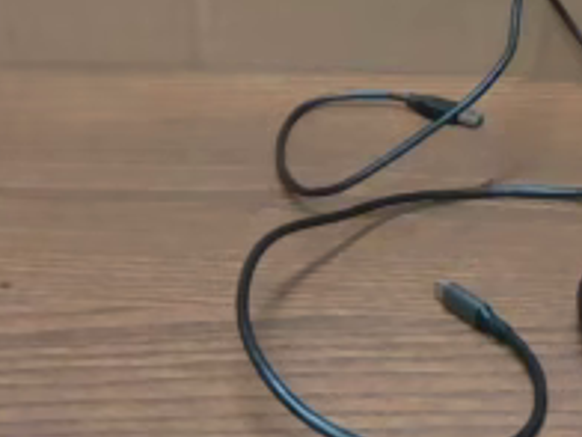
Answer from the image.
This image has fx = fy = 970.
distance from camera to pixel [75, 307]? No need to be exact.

I'd estimate 43 cm.

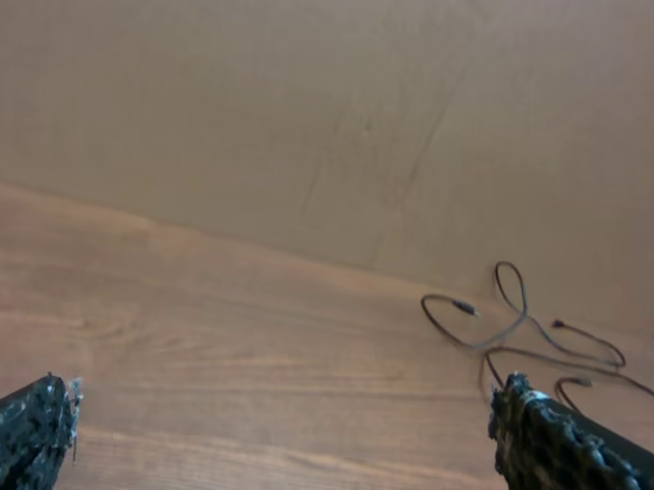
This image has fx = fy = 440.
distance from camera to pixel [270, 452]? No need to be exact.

I'd estimate 40 cm.

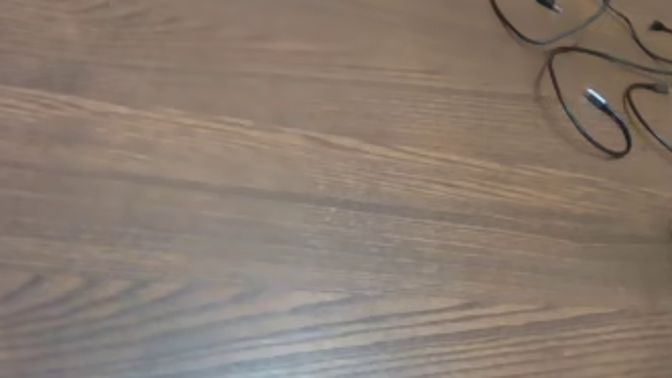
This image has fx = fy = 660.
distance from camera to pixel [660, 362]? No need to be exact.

I'd estimate 56 cm.

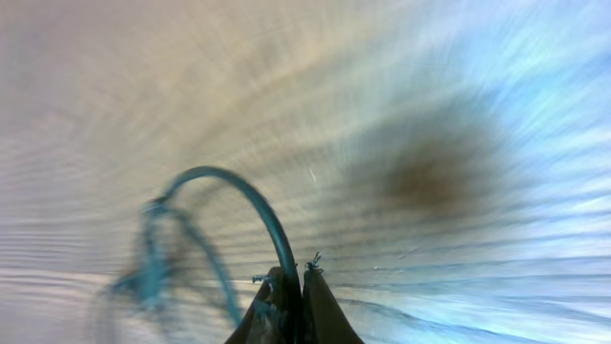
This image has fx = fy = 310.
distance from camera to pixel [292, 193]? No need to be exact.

I'd estimate 15 cm.

